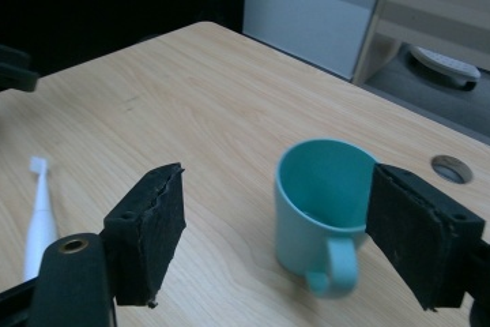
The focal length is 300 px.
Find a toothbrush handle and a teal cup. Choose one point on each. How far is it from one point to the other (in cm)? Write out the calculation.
Toothbrush handle: at (42, 235), depth: about 26.1 cm
Teal cup: at (323, 179), depth: about 26.9 cm
Gap in the image plane: about 25.5 cm
Depth gap = 26.9 - 26.1 = 0.8 cm
Distance = sqrt(gap in the image plane^2 + depth gap^2) = sqrt(25.5^2 + 0.8^2) = 25.5 cm
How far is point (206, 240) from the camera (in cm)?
28.8
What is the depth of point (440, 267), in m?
0.07
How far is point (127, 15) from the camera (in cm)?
113.0
